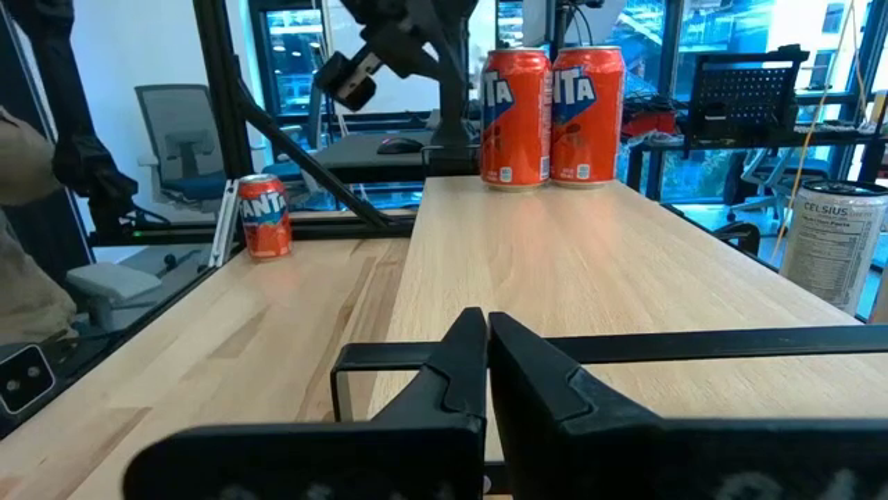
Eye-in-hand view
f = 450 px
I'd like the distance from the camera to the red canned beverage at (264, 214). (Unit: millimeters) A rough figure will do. 673 mm.
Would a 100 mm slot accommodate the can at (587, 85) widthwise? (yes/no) Yes.
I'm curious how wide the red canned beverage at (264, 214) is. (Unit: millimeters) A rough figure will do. 68 mm.
